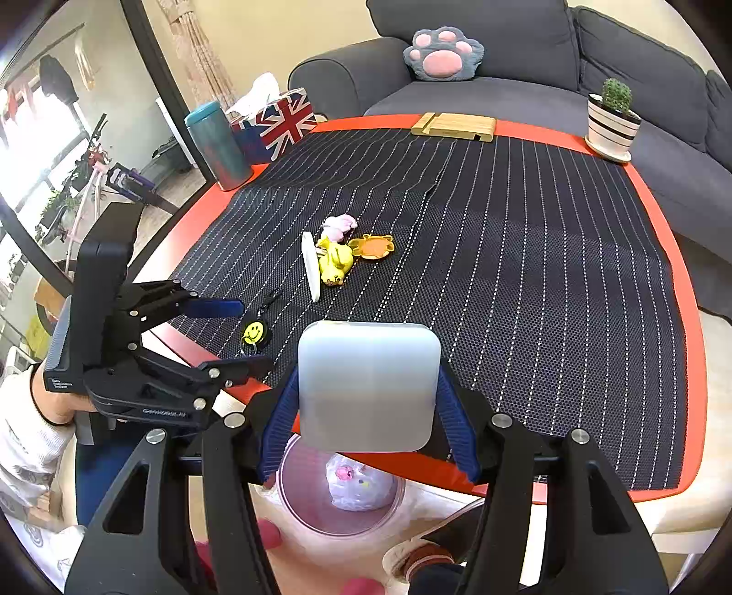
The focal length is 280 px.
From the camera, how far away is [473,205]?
0.260 m

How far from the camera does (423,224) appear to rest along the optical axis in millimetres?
259

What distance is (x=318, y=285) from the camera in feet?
0.752

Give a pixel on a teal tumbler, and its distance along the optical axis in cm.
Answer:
(220,147), 36.2 cm

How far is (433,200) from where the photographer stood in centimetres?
27.5

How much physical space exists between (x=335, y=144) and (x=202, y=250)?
26.7cm

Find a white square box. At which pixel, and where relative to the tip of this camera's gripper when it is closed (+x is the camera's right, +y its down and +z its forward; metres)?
[368, 385], offset (0.000, -0.003, -0.024)

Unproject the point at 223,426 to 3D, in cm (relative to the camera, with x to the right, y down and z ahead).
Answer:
(-4.2, 3.9, 7.0)

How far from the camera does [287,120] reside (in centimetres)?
44.3

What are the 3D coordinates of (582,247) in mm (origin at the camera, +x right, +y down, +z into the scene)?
(200, -45, 201)

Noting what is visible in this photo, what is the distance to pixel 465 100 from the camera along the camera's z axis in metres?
0.562

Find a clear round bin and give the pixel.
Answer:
[293,494]

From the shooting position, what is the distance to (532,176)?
276 mm

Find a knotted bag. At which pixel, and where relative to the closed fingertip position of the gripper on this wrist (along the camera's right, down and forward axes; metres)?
[359,485], offset (-0.013, 0.360, 0.366)

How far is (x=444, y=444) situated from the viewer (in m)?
0.147

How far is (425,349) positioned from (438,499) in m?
0.578

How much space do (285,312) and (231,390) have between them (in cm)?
8.1

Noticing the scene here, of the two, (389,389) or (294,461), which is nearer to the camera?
(389,389)

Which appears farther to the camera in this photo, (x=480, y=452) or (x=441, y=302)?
(x=441, y=302)

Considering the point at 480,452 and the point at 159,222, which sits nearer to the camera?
the point at 480,452

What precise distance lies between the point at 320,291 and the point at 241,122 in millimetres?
371
